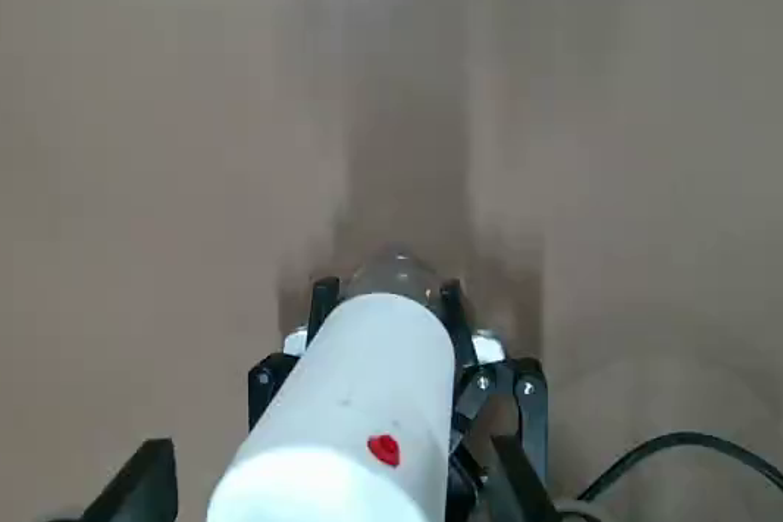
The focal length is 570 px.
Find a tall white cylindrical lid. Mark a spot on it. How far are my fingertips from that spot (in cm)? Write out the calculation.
Where the fingertips would meet: pixel (336, 443), depth ≈ 15.6 cm
Tall white cylindrical lid: pixel (328, 502), depth ≈ 13.3 cm
Ahead = object depth − fingertip depth = 13.3 − 15.6 = -2.3 cm
Right of the fingertips ≈ -0.1 cm
Down from the fingertips ≈ 0.6 cm
Straight-line distance = √(ahead² + right² + down²) = √((-2.3)² + (-0.1)² + 0.6²) = 2.4 cm
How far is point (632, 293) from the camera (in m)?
0.294
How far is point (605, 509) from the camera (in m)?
0.325
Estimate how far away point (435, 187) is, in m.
0.293
